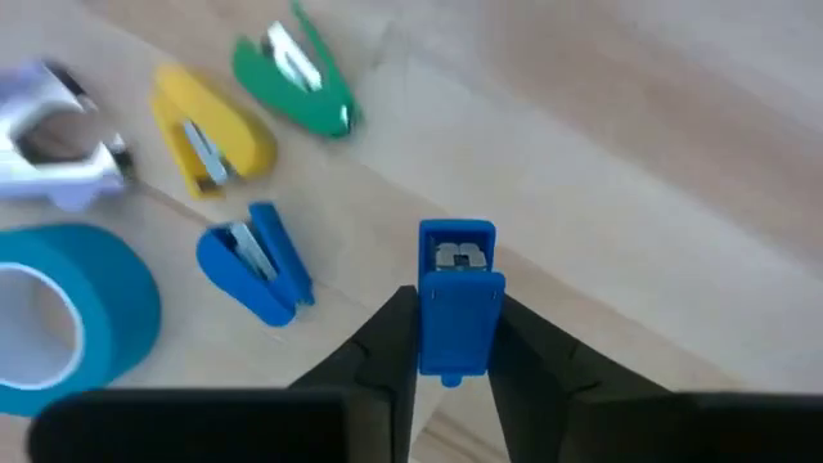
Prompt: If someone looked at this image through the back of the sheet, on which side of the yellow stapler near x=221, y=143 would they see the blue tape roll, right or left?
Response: right

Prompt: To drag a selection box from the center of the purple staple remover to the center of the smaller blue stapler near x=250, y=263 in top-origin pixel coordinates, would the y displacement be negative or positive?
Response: positive

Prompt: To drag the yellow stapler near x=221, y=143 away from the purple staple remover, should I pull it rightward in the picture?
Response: yes

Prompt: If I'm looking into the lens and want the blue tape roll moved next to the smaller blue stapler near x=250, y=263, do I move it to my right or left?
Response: left

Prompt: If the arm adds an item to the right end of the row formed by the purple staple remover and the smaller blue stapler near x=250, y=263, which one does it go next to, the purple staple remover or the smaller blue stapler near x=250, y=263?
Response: the smaller blue stapler

